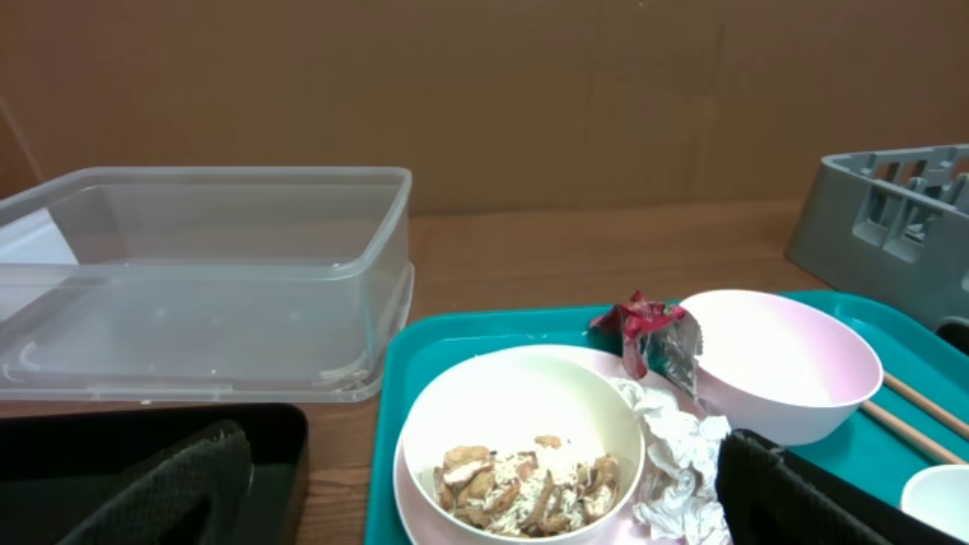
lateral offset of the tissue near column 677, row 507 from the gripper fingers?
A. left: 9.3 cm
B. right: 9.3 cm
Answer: B
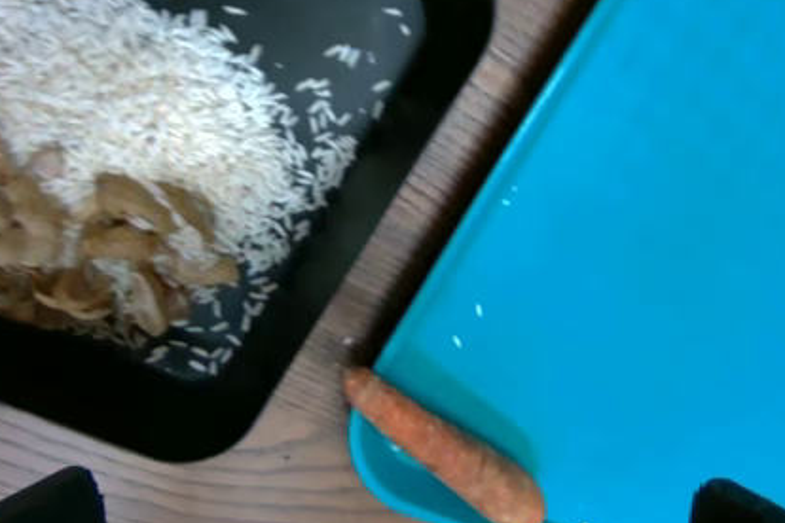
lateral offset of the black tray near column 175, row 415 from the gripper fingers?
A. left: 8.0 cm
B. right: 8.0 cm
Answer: A
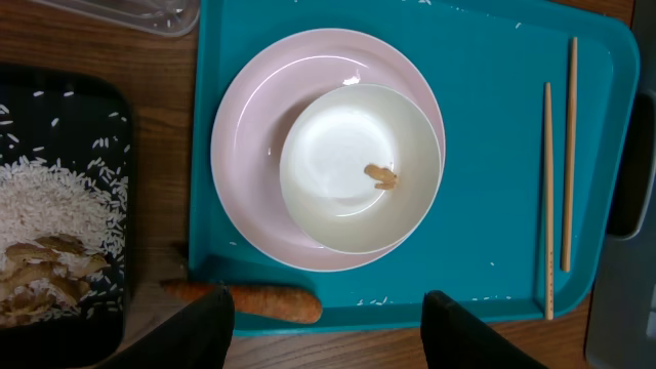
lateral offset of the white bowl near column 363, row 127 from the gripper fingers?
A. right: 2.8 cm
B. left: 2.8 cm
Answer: A
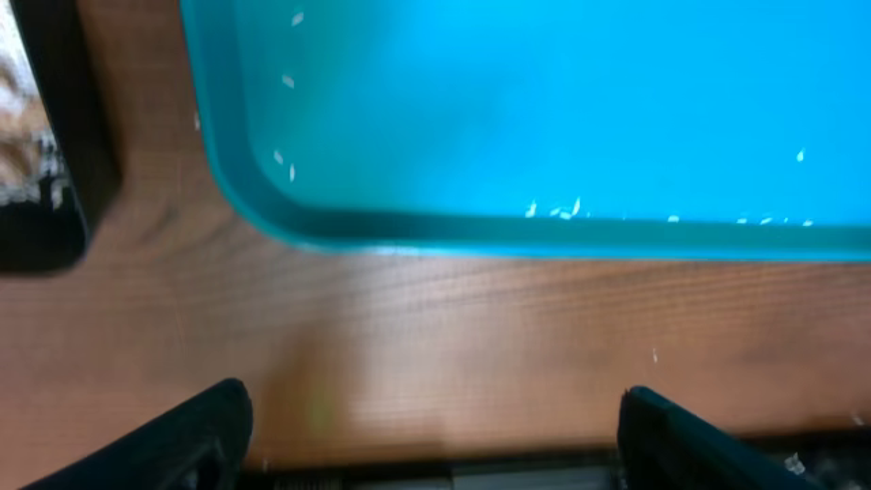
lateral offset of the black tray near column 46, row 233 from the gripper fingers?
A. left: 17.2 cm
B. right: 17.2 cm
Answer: A
